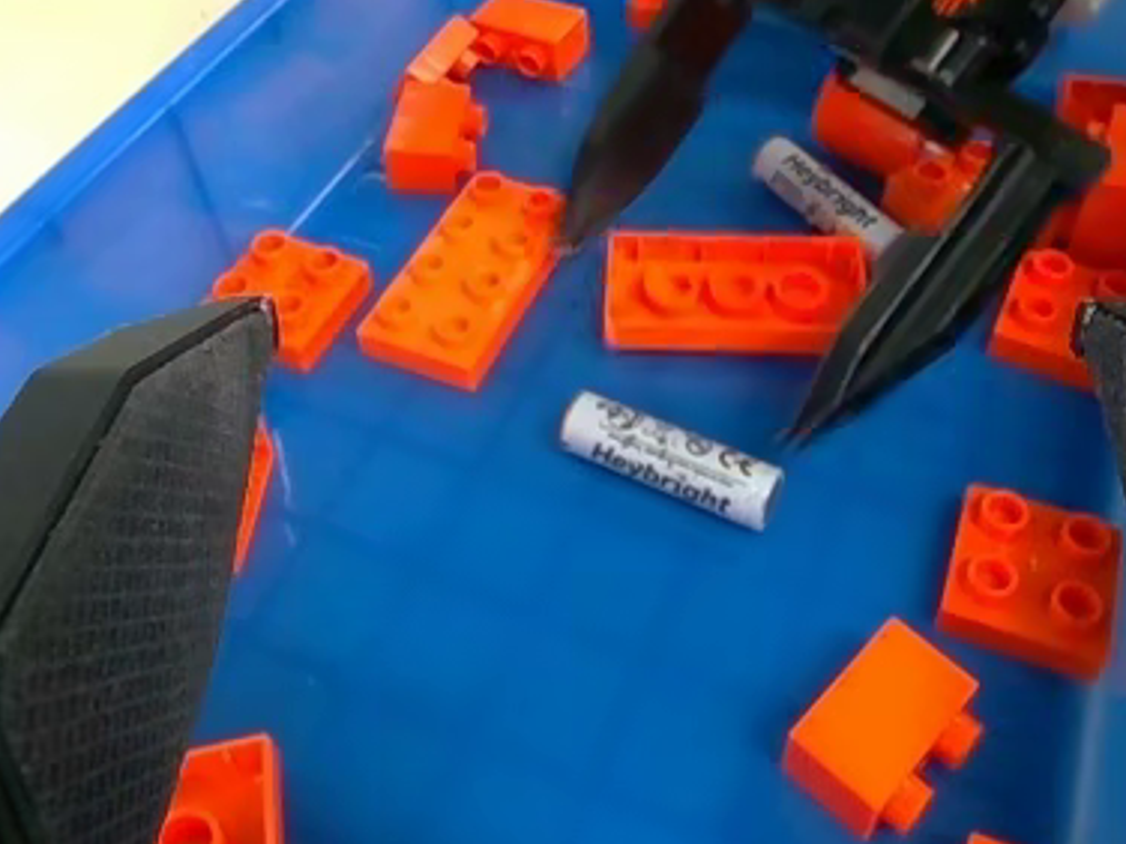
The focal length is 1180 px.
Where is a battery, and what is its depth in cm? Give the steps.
Location: (642, 447)
Edge pixels: (567, 416), (772, 501)
Span in the image = sqrt((772 - 567)^2 + (501 - 416)^2) = 222 px
Real span: about 4.5 cm
Depth = focal length * real span / span in the image = 1180 * 4.5 / 222 = 23.9 cm
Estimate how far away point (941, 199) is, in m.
0.28
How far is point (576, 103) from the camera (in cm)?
33.4
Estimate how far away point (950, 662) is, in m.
0.20
